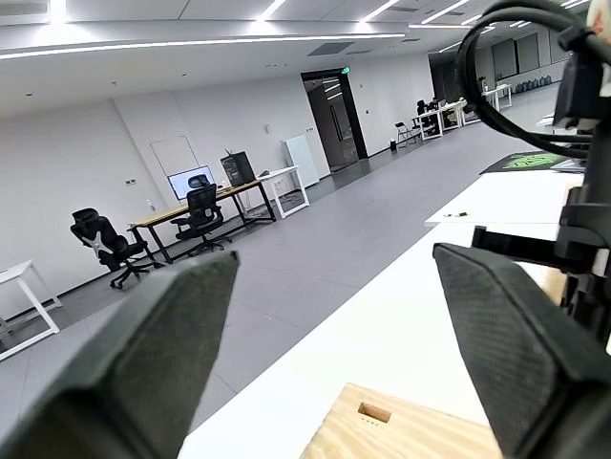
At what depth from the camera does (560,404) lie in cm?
4.7

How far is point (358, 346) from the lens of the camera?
404 millimetres

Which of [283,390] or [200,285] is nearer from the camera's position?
[200,285]

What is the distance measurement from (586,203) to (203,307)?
15.1cm

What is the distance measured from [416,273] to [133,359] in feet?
1.680

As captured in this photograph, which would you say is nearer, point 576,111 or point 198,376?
point 198,376

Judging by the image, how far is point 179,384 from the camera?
0.211ft

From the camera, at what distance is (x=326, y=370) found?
14.92 inches

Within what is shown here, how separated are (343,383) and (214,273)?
323 millimetres

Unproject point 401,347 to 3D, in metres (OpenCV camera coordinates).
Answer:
(0.106, 0.136, 0.381)

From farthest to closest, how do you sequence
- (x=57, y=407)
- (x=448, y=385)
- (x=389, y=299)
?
(x=389, y=299) → (x=448, y=385) → (x=57, y=407)

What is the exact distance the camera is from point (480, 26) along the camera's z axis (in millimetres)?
151

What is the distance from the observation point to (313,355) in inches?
16.09

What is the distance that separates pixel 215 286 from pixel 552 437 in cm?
8.0

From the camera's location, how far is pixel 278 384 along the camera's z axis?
379 millimetres

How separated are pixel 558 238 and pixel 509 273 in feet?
0.302

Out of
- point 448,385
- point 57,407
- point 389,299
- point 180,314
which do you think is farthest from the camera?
point 389,299

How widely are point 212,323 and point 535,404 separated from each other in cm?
7.4

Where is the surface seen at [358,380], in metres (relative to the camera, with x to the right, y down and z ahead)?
(0.045, 0.165, 0.352)

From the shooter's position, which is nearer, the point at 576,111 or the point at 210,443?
the point at 576,111

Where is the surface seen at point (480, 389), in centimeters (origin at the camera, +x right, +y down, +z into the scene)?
(4.0, 3.6, 7.3)

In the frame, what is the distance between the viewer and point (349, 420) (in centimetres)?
25.7

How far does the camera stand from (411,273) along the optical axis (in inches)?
20.77
